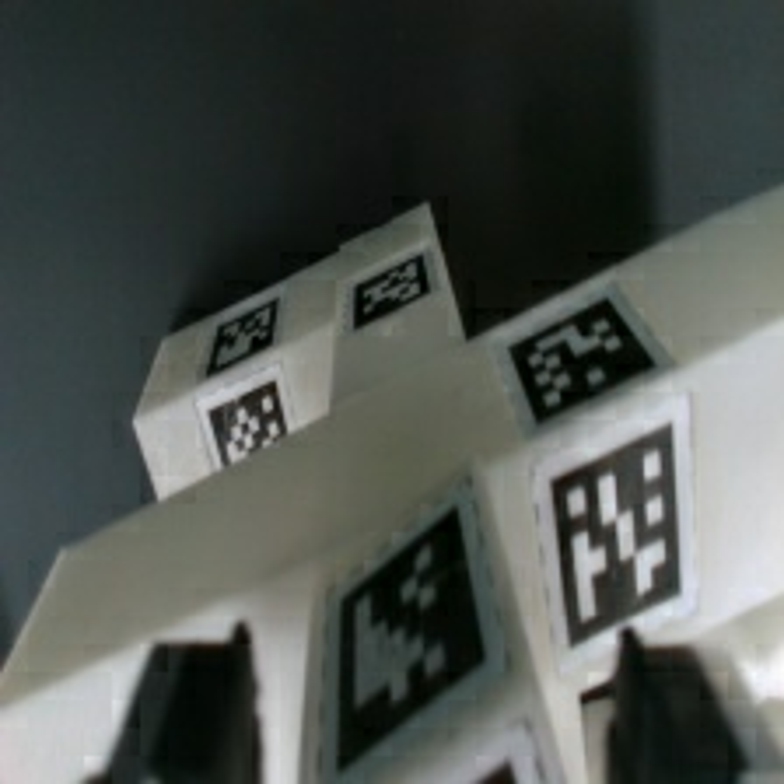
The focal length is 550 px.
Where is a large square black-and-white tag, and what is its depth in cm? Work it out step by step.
Position in the image: (614, 509)
Opposite edges: (545, 535), (692, 528)
Apparent size = sqrt((692 - 545)**2 + (535 - 528)**2) = 147 px
Actual size ~ 2.5 cm
Distance = focal length * actual size / apparent size = 550 * 2.5 / 147 = 9.4 cm
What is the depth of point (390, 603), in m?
0.079
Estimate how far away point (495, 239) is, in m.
0.182
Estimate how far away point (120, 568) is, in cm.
10.7
